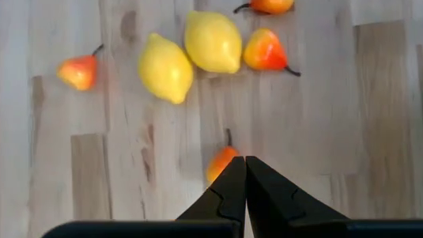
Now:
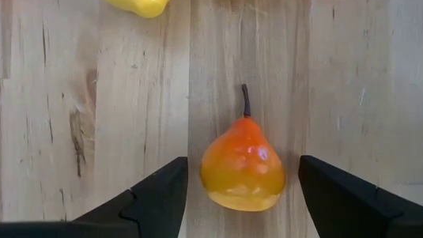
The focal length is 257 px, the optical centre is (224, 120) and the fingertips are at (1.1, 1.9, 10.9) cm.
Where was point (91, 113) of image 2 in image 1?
[151, 148]
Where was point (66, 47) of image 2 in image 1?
[137, 115]
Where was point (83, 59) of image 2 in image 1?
[146, 120]
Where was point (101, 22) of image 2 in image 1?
[154, 100]
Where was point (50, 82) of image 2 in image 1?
[130, 133]
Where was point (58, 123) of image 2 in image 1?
[135, 155]
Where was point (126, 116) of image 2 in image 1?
[170, 148]
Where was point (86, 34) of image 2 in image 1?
[147, 107]
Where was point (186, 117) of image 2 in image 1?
[200, 146]
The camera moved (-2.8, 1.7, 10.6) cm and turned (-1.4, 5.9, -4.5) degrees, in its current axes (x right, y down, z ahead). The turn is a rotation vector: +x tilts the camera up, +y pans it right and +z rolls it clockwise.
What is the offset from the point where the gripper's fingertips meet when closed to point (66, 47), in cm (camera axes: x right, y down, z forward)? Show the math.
In image 1: (137, 115)
Lens distortion: small
With the camera's turn undone = (137, 115) rotated by (1.4, -5.9, 4.5) degrees = (107, 100)
Parallax in y = 100 − 47 = 53 px
Pixels from centre = 100 − 120 = -20 px
Depth = (focal length × move down − pixels from centre × move ahead) / parallax = (257 × 1.7 − (-20) × 10.6) / 53 = (436.9 − (-212)) / 53 = 648.9 / 53 = 12.2 cm
Right of the camera = (x − centre x) × depth / focal length = (66 − 224) × 12.2 / 257 = -7.5 cm
Down from the camera = (y − centre y) × depth / focal length = (47 − 120) × 12.2 / 257 = -3.5 cm
Offset = (right, down, depth) − fingertips = (-7.5, -3.5, 12.2) − (1.1, 1.9, 10.9) = (-8.6, -5.4, 1.3) cm
Between the fingers? no
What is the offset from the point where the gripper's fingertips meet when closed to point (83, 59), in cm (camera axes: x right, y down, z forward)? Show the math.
In image 1: (146, 120)
Lens distortion: small
With the camera's turn undone = (146, 120) rotated by (1.4, -5.9, 4.5) degrees = (117, 106)
Parallax in y = 106 − 59 = 47 px
Pixels from centre = 106 − 120 = -14 px
Depth = (focal length × move down − pixels from centre × move ahead) / parallax = (257 × 1.7 − (-14) × 10.6) / 47 = (436.9 − (-148.4)) / 47 = 585.3 / 47 = 12.5 cm
Right of the camera = (x − centre x) × depth / focal length = (83 − 224) × 12.5 / 257 = -6.9 cm
Down from the camera = (y − centre y) × depth / focal length = (59 − 120) × 12.5 / 257 = -3.0 cm
Offset = (right, down, depth) − fingertips = (-6.9, -3.0, 12.5) − (1.1, 1.9, 10.9) = (-8.0, -4.9, 1.6) cm
Between the fingers? no
